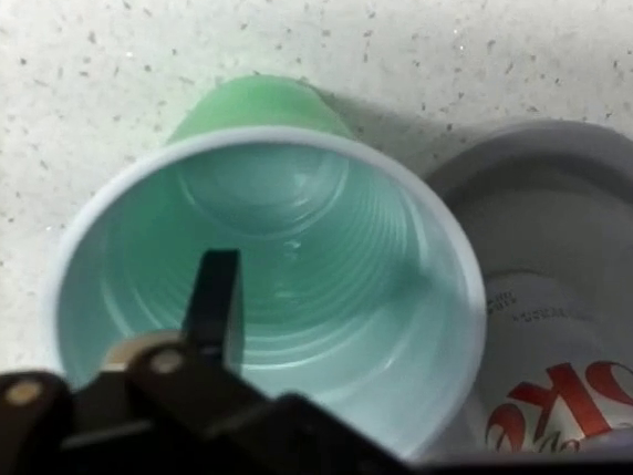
**What's the as-the-crow-flies distance from the surface at (174, 309) to the surface at (568, 190)?**
0.146m.

**Could you estimate how far the surface at (456, 121) is from the camera?**
0.275m.

**From this vantage point, how far off is the surface at (95, 18)?**
0.252m.

**The surface at (456, 121) from the surface at (594, 89), distance?**
0.047m.

**How far is the surface at (49, 128) from me, looking through this camera?**
0.266m.

**Where along the depth axis is the surface at (594, 89), counting from the camera?**
0.272m.

**Which has the larger distance to the camera, the surface at (568, 190) or the surface at (174, 309)?**
The surface at (568, 190).

